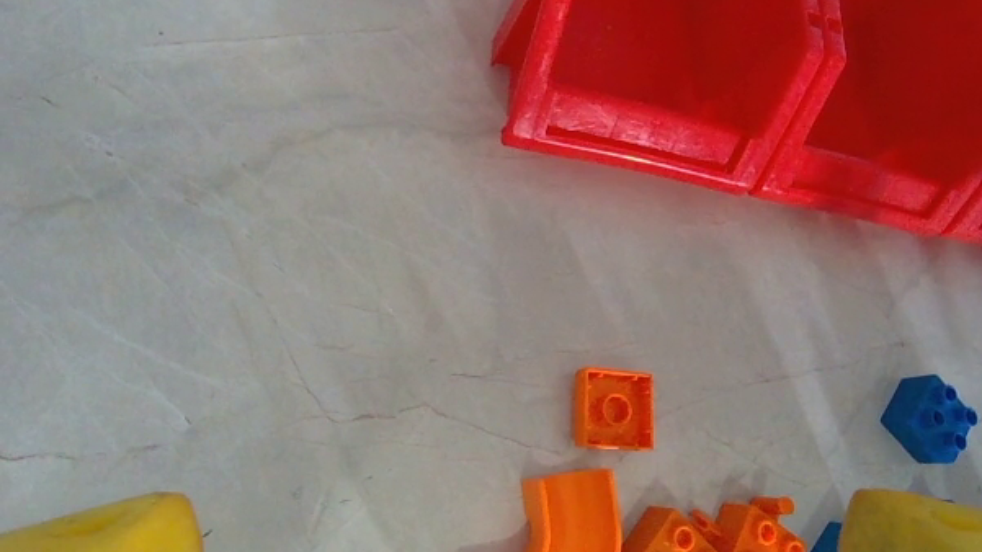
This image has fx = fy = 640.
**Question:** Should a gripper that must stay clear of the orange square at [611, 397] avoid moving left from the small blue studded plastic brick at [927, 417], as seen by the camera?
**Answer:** yes

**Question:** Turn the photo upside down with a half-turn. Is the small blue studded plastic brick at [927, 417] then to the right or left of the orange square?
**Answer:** left

